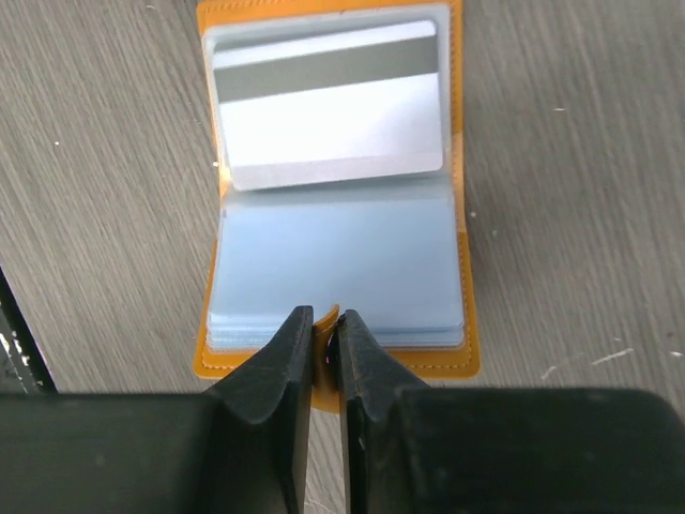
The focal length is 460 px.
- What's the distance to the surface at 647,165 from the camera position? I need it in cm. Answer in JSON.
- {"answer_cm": 18.1}
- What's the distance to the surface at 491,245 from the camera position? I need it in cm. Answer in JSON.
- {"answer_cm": 19.5}
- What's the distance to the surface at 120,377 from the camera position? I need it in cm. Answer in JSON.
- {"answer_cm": 23.2}
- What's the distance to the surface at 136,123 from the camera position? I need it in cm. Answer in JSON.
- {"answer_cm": 20.4}
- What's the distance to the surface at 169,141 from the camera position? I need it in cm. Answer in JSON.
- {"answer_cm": 20.3}
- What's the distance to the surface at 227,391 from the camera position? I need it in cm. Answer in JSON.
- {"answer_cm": 8.0}
